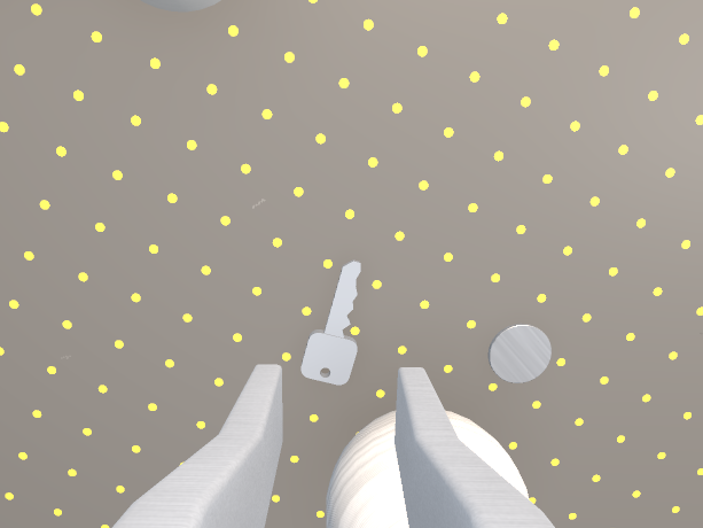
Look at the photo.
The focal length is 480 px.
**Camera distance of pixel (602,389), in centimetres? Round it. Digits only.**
19

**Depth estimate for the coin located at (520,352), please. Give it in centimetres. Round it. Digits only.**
18

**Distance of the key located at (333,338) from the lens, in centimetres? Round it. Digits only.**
18

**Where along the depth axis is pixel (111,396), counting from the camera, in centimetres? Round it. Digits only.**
18

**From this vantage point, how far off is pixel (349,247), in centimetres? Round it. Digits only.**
17

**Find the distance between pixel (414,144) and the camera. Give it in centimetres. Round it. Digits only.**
17

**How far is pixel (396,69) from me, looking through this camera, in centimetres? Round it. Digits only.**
16

